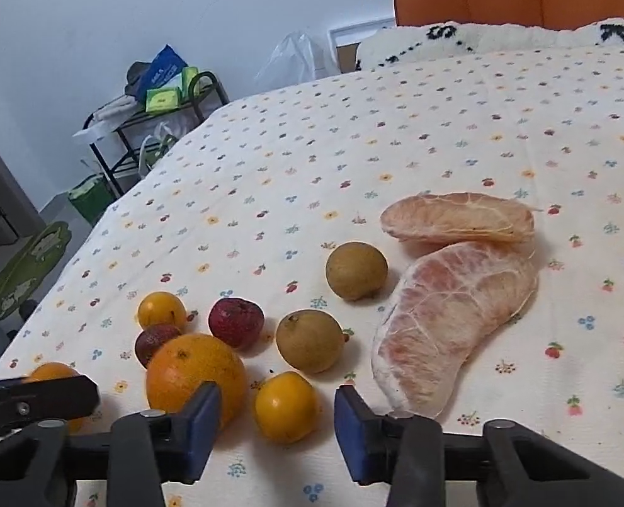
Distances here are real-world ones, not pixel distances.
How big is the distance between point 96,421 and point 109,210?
23.3 cm

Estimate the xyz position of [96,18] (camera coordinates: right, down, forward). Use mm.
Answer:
(-908, -1036, 1702)

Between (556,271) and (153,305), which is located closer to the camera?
(556,271)

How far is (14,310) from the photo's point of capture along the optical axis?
181.8 cm

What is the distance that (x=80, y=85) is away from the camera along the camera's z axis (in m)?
1.96

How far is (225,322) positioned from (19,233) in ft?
9.37

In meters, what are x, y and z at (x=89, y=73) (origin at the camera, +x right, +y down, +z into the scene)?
(-1.009, -0.853, 1.896)

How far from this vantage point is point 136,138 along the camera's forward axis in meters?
1.83

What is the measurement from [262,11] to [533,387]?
173.5 cm

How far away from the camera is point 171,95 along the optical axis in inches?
66.53

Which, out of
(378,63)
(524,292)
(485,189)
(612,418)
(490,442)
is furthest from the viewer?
(378,63)

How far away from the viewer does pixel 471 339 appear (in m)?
0.17

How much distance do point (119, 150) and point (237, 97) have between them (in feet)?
1.88

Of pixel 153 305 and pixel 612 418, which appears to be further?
pixel 153 305

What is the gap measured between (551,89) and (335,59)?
4.510 ft

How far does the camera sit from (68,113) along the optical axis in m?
2.08

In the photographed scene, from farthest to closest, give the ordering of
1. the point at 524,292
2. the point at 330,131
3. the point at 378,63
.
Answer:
the point at 378,63
the point at 330,131
the point at 524,292

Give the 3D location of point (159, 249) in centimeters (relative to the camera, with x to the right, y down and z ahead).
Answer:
(-10.4, -0.4, 31.0)

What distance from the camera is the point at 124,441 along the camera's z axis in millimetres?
80

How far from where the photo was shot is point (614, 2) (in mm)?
503

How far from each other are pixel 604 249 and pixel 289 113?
31.4 cm

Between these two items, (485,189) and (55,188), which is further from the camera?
(55,188)

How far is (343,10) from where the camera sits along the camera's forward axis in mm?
1524
